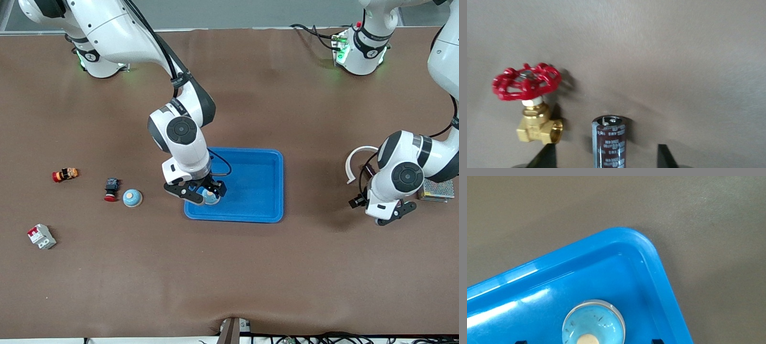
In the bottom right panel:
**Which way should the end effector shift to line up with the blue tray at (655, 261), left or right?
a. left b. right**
b

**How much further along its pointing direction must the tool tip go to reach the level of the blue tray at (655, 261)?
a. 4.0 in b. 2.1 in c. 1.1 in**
c

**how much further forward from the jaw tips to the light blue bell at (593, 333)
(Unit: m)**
0.020 m

